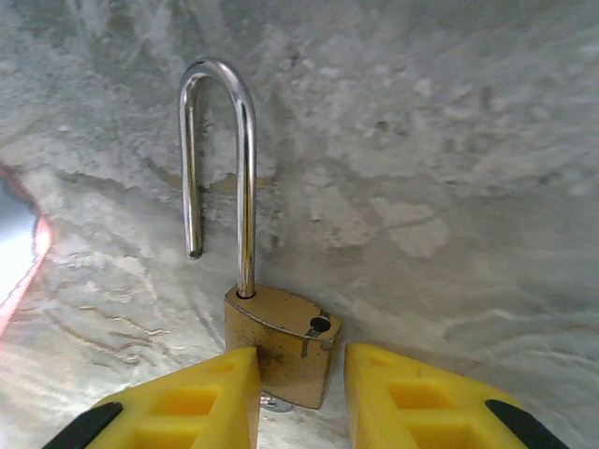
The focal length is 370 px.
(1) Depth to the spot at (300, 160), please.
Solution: About 8.2 centimetres.
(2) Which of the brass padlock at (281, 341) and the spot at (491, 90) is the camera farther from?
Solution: The brass padlock at (281, 341).
